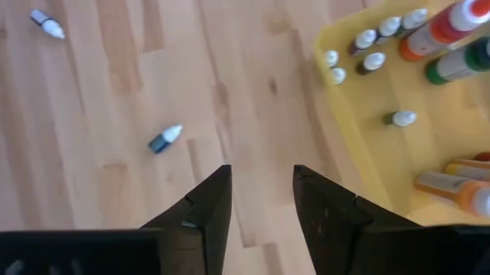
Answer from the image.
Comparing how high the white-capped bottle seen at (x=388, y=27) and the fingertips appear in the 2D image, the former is higher.
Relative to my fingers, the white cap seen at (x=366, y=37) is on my right.
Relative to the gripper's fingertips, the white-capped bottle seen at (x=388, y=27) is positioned 15.5cm to the right, 7.2cm up and 21.3cm forward.
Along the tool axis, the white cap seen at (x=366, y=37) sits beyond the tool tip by 20.6cm.
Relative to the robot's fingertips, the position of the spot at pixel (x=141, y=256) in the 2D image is lower.
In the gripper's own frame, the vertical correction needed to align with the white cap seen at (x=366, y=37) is 6.1cm up.
